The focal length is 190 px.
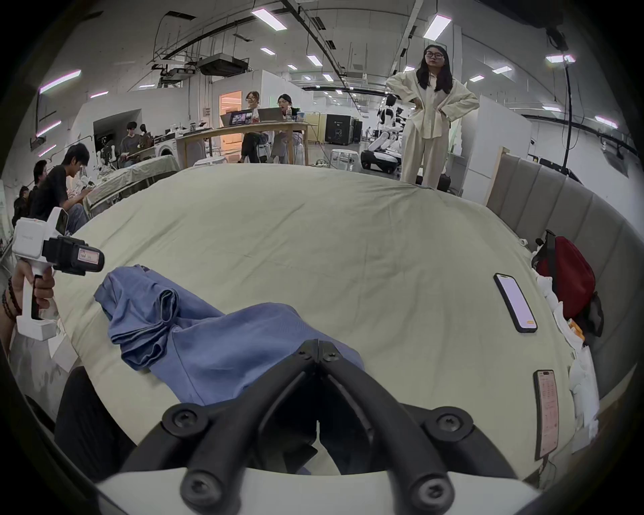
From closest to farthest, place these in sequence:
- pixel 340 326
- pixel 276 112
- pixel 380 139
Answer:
pixel 340 326 < pixel 276 112 < pixel 380 139

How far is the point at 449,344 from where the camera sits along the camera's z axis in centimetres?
21.0

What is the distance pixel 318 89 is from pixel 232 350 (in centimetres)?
866.6

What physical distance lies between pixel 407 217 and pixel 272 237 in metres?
0.386

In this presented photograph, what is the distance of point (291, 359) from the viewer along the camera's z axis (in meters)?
0.081

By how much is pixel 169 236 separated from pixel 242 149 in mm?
2542

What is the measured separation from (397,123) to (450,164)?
1.221 meters

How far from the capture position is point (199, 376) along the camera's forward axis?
0.428 feet

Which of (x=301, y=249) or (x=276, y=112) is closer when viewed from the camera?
(x=301, y=249)

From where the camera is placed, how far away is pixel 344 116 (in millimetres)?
6006

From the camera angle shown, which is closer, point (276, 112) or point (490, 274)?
point (490, 274)

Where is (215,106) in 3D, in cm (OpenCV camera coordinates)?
(-403.7, -572.2, 496.9)

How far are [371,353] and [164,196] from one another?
0.904 metres

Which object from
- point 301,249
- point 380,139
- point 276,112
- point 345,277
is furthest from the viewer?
point 380,139

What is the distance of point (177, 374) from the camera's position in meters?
0.127

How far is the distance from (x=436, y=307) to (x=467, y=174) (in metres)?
2.987

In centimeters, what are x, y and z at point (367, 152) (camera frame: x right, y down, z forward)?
(85.0, -196.9, 314.3)

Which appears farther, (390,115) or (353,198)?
(390,115)

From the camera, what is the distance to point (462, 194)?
7.563 feet

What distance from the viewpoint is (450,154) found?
2.561m

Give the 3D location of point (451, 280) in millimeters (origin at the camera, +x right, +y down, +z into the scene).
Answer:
(252, 44, 316)

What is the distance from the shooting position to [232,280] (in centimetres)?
28.1

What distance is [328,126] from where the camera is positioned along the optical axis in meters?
6.341
